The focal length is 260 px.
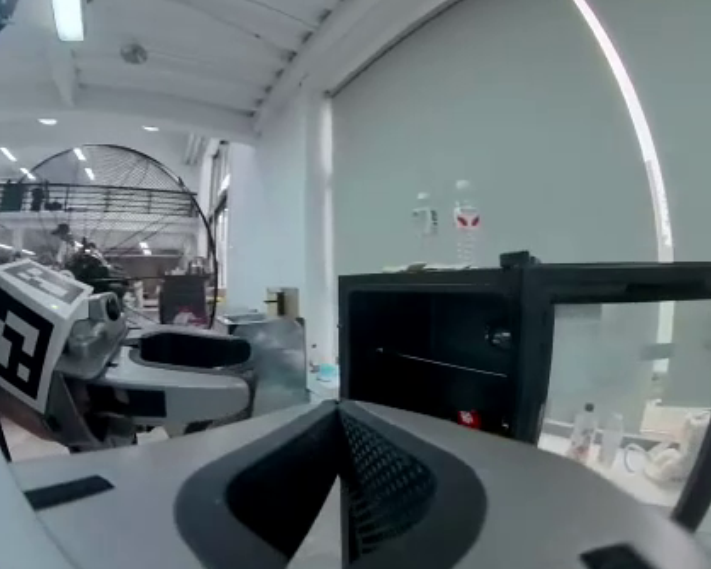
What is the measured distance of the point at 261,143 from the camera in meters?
2.549

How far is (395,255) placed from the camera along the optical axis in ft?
4.737

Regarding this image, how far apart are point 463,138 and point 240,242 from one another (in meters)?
2.781

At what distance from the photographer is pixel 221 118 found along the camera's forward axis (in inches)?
93.76

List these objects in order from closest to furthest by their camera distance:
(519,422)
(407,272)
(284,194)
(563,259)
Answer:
(519,422), (407,272), (563,259), (284,194)

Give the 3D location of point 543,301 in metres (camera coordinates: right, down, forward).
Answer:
(0.199, 0.019, 0.238)

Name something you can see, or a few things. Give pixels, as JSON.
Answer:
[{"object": "fridge", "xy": [472, 345]}]

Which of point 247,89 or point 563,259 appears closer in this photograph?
point 563,259

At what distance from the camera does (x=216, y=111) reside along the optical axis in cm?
232.4

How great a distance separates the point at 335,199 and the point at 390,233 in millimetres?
631

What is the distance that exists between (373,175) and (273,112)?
167.4 cm

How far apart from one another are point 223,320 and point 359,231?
1070 millimetres

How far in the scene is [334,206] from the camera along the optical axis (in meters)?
1.887

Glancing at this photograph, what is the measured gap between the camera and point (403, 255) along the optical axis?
1398mm

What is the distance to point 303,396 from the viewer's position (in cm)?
175.2

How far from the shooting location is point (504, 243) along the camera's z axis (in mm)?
981

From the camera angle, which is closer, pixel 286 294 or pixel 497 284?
pixel 497 284

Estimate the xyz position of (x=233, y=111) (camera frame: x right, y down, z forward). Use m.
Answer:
(-1.411, -2.043, 2.454)
